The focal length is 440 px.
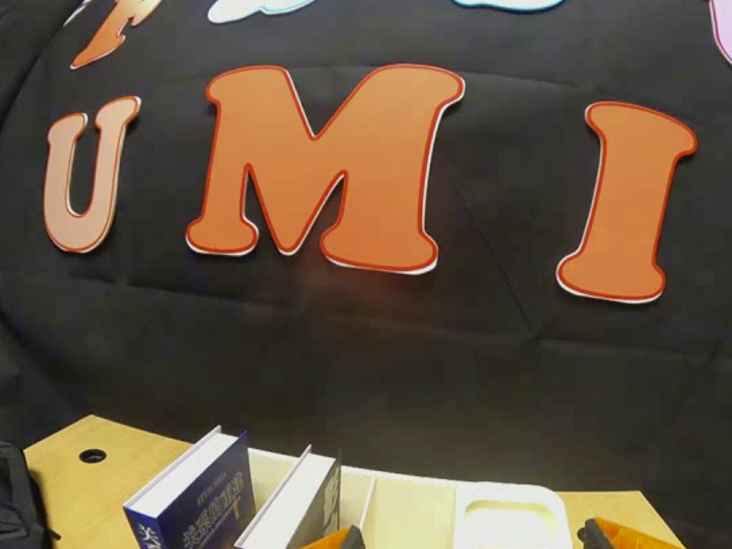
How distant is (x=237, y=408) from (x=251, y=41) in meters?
0.648

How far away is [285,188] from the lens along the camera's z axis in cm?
56.5

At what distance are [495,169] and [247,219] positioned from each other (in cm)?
33.4

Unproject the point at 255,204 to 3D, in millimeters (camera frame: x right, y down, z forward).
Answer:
(-153, -111, 577)

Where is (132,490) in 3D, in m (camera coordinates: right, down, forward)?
(-0.387, 0.346, 0.524)

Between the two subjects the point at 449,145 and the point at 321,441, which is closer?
the point at 449,145

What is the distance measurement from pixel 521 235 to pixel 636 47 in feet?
1.251

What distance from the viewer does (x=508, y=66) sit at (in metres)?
0.497

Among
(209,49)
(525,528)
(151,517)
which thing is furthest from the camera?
(209,49)

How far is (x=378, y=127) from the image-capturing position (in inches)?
20.91

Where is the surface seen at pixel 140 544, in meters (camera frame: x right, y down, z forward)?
(-0.176, 0.199, 0.220)

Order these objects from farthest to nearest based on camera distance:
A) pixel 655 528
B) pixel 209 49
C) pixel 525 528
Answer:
pixel 209 49 > pixel 655 528 > pixel 525 528

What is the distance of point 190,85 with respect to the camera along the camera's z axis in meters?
0.578

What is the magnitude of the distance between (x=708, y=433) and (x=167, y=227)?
943mm

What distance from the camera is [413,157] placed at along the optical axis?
0.528 metres

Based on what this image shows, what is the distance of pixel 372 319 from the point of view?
0.576 m

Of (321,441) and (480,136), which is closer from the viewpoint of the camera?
(480,136)

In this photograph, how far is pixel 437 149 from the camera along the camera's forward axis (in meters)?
0.523

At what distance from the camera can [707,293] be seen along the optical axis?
47.9 cm

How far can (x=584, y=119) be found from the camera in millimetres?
485

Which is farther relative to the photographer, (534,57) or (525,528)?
(534,57)

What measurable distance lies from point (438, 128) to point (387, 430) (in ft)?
1.587

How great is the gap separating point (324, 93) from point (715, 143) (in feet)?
1.818
